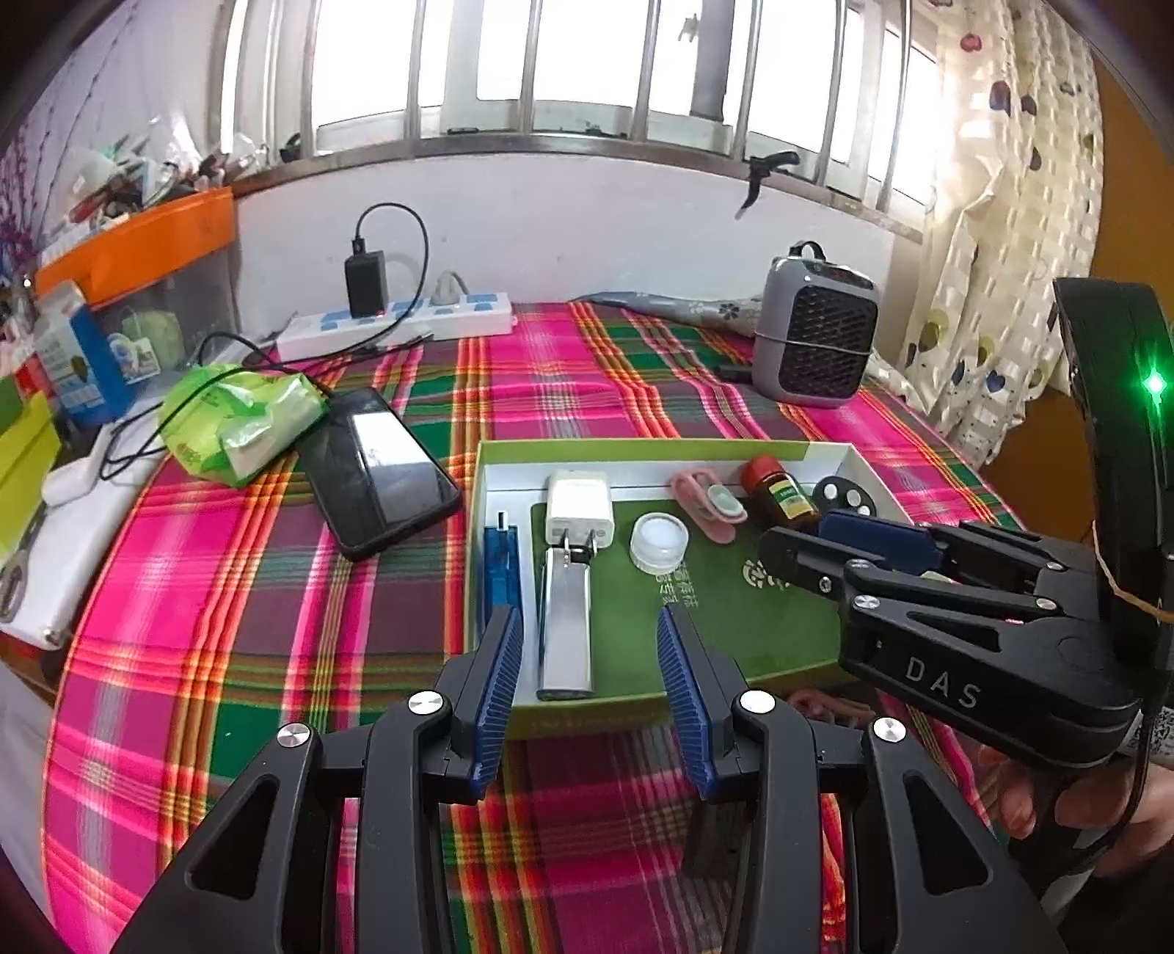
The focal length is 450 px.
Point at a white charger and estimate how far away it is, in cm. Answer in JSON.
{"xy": [577, 498], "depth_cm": 22.4}
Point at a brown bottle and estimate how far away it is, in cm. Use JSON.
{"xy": [772, 488], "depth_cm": 23.3}
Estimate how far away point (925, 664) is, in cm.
7.2
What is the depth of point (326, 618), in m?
0.184
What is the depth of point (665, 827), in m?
0.131
